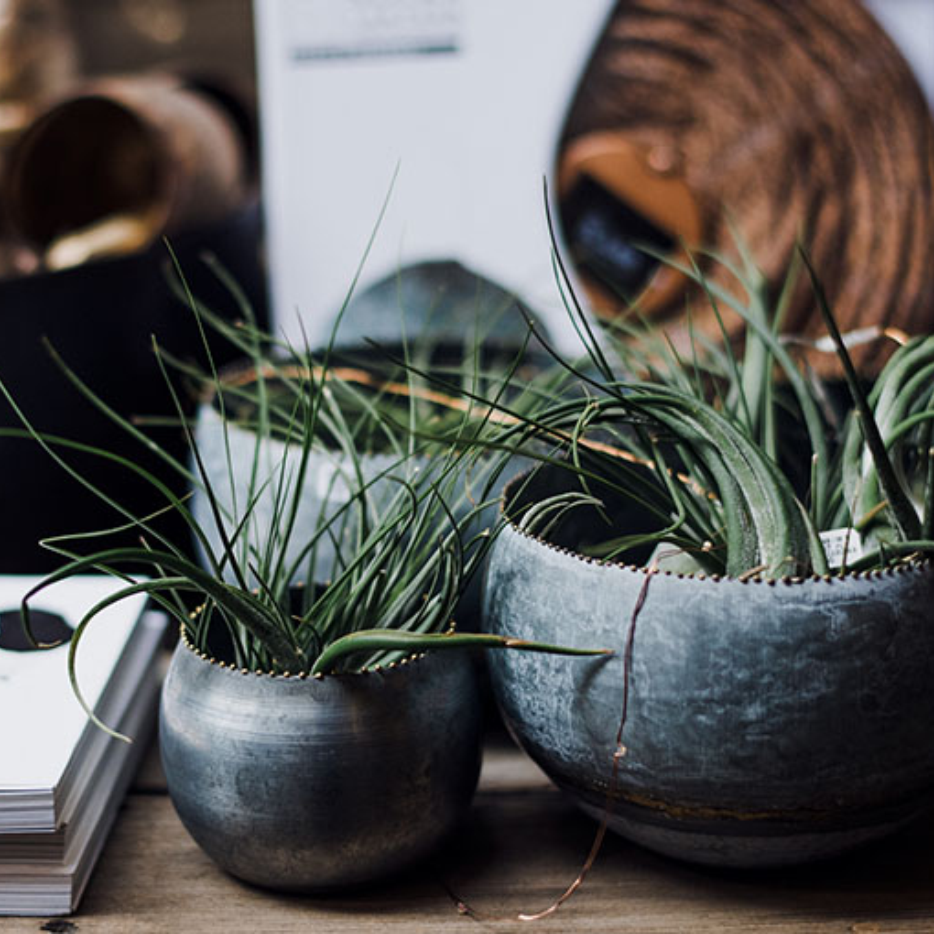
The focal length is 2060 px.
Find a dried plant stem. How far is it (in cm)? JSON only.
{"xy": [608, 786], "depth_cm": 68.3}
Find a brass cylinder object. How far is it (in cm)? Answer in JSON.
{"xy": [127, 160], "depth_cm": 110.2}
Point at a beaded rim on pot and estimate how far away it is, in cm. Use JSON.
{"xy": [724, 579], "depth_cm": 65.1}
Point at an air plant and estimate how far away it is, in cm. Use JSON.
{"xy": [264, 535], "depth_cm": 81.4}
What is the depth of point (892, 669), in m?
0.648
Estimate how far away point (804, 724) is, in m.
0.648
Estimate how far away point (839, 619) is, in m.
0.641
